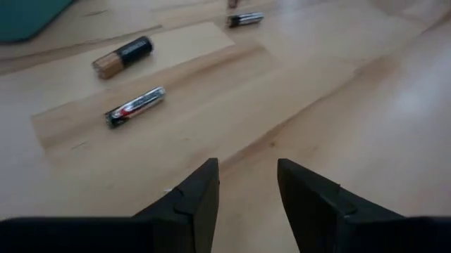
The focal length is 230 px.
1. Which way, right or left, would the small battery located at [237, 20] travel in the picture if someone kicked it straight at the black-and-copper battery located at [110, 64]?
left
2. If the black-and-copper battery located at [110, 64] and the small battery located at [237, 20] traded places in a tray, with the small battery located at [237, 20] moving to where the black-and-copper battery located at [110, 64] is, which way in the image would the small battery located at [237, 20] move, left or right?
left
